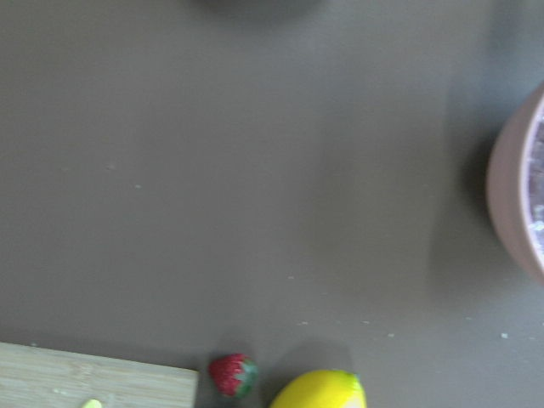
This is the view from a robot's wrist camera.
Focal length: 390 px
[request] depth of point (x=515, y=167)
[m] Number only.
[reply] 0.240
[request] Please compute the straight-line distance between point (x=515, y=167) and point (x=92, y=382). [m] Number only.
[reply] 0.341
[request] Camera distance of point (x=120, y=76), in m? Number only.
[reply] 0.318
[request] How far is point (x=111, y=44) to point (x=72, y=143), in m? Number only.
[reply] 0.086
